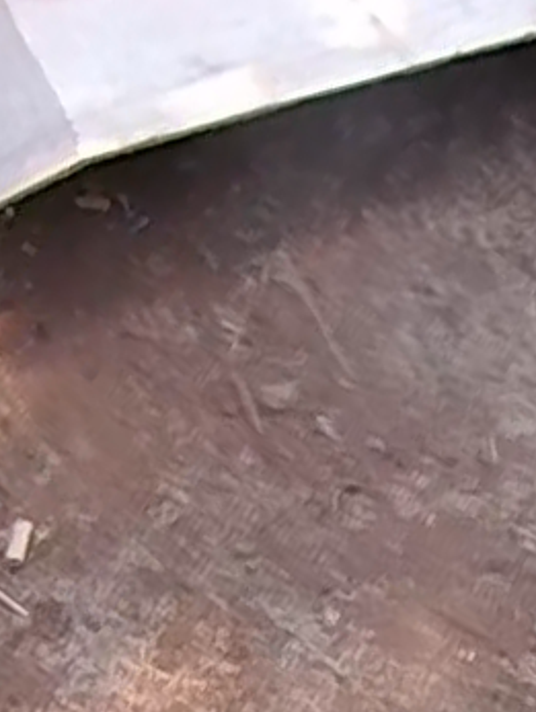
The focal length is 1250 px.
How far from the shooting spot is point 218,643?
63.2cm

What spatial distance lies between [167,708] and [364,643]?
10.4cm

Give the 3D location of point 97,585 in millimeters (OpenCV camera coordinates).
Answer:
(-90, 121, 658)

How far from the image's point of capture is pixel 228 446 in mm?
702

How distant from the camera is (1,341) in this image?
2.503 ft

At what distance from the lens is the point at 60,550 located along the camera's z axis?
674mm

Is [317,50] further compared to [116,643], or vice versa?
[317,50]

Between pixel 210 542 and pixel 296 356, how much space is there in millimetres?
131

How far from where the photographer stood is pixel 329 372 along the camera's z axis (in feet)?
2.39

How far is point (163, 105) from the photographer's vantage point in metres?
0.76

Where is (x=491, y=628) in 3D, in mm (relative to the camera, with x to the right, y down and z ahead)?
(113, 138, 624)

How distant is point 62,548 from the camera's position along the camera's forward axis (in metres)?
0.67

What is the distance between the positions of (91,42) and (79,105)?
0.06 meters

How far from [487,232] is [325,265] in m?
0.10

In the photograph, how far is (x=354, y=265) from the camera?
772 mm

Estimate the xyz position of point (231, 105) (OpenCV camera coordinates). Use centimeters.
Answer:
(-2.1, -14.8, 75.7)

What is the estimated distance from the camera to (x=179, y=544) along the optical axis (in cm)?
66.7

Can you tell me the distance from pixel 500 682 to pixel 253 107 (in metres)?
0.36

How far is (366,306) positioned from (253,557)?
7.09 inches
